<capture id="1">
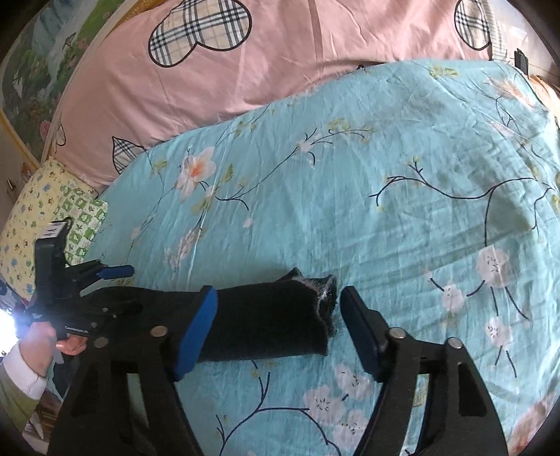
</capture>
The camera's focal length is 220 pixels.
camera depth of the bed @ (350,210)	0.166m
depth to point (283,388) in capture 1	0.112m
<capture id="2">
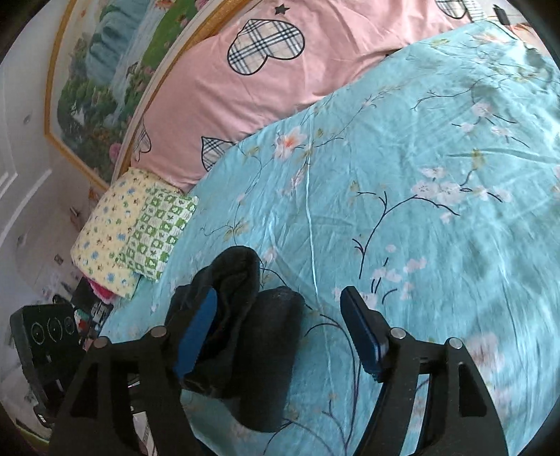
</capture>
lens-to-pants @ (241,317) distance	0.148m
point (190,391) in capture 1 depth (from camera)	0.135m
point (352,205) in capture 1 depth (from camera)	0.168m
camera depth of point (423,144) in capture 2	0.189m
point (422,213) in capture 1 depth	0.134m
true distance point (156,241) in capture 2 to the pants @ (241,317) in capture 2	0.666m
